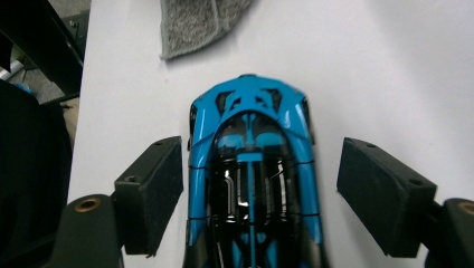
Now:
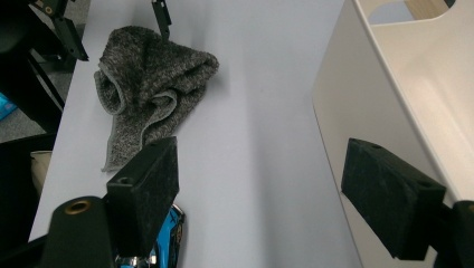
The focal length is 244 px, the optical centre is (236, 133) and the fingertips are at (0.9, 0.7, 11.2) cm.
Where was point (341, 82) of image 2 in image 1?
out of view
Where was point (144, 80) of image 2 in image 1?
out of view
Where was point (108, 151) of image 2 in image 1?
[164, 37]
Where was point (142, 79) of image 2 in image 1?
out of view
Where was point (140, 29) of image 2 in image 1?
out of view
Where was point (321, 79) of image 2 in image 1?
out of view
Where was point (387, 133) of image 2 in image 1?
out of view
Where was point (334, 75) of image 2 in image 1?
out of view
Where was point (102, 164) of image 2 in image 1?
[158, 52]
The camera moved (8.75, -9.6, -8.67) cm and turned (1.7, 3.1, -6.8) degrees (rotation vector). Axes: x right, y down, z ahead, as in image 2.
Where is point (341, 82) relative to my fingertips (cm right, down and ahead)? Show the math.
Match in image 1: out of view, so can't triangulate
Depth ≈ 21.3 cm
Right of the camera ≈ 9.2 cm
Down from the camera ≈ -4.6 cm
Offset = (right, down, depth) - fingertips = (9.2, -4.6, 21.3) - (0.9, 0.7, 11.2) = (8.3, -5.3, 10.1) cm
Between the fingers? no
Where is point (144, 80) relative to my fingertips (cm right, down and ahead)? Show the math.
Match in image 1: out of view, so can't triangulate
Depth ≈ 28.8 cm
Right of the camera = (x - centre x) * depth / focal length = (144 - 236) * 28.8 / 244 = -10.9 cm
Down from the camera = (y - centre y) * depth / focal length = (80 - 133) * 28.8 / 244 = -6.3 cm
Offset = (right, down, depth) - fingertips = (-10.9, -6.3, 28.8) - (0.9, 0.7, 11.2) = (-11.8, -7.0, 17.6) cm
Between the fingers? no
